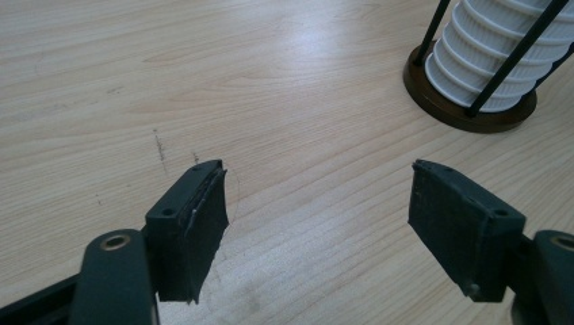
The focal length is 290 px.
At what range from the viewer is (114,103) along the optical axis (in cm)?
22.6

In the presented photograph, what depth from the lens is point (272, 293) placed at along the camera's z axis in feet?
0.518

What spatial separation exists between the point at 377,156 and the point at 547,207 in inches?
4.59

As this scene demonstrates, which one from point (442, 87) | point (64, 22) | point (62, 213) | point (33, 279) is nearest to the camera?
point (33, 279)

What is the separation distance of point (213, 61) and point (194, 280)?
225 millimetres

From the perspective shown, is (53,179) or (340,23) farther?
(340,23)

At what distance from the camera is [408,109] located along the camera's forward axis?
0.788 ft

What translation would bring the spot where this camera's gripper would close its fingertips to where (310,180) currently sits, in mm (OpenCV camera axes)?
(6, 5, 84)

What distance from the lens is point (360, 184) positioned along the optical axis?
198mm

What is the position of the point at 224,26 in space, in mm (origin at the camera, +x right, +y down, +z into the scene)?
(-63, -135, 290)

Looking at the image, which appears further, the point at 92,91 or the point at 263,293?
the point at 92,91

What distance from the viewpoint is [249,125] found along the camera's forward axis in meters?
0.222

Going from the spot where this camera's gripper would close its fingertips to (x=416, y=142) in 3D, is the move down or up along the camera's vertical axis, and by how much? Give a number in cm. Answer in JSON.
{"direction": "up", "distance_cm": 2.2}

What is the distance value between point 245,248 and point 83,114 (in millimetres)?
163

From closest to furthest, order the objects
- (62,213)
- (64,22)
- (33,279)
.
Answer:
(33,279)
(62,213)
(64,22)

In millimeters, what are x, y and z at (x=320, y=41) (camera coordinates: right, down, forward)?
(32, -118, 284)

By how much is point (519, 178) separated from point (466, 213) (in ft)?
0.590

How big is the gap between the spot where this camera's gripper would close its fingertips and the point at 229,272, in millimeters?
84

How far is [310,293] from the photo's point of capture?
0.521 feet

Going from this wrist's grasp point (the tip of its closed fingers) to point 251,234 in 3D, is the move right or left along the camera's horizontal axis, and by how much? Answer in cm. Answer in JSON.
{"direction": "left", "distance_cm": 3.1}

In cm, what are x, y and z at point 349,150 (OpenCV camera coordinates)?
(4.5, -0.9, 21.3)

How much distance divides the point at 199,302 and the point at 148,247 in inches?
4.05

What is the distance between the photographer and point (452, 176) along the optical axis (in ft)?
0.282

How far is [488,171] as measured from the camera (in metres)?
0.210

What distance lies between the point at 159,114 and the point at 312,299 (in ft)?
0.557

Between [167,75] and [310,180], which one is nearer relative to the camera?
[310,180]

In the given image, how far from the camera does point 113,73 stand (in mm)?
245
